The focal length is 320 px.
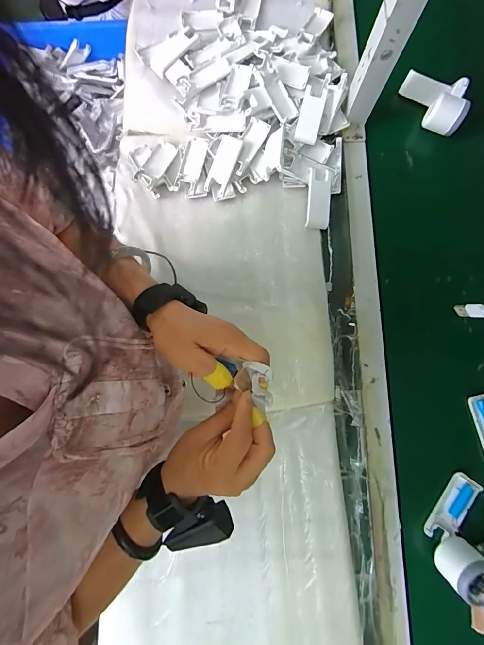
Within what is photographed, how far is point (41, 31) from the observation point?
658 mm

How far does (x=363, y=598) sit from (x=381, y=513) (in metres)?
0.113

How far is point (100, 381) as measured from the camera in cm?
27.3

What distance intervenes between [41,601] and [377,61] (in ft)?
2.221

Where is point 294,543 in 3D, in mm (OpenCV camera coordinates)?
(78, 324, 502)

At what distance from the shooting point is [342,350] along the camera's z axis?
538 millimetres

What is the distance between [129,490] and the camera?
286 millimetres

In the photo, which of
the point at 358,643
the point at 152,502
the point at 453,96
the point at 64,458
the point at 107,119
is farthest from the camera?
the point at 107,119

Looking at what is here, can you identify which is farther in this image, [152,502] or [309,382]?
[309,382]

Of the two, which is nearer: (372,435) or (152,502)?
(152,502)

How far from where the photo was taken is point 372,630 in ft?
1.598

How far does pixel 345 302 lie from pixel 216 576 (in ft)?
1.513

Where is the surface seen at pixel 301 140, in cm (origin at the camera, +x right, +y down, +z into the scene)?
(10.3, -31.9, 53.5)

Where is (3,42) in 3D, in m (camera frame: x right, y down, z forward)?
(-0.540, -0.635, 0.666)

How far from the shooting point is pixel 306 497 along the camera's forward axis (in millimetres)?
513

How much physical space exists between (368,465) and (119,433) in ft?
1.307

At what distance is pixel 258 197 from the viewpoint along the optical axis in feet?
1.830

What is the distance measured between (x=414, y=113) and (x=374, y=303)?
1.254 feet

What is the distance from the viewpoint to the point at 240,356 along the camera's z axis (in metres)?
0.309

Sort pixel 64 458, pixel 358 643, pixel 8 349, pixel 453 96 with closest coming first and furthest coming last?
pixel 8 349, pixel 64 458, pixel 358 643, pixel 453 96

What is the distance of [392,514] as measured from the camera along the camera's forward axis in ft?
1.667

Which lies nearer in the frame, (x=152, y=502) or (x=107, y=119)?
(x=152, y=502)

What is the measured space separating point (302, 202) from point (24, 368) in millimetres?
486
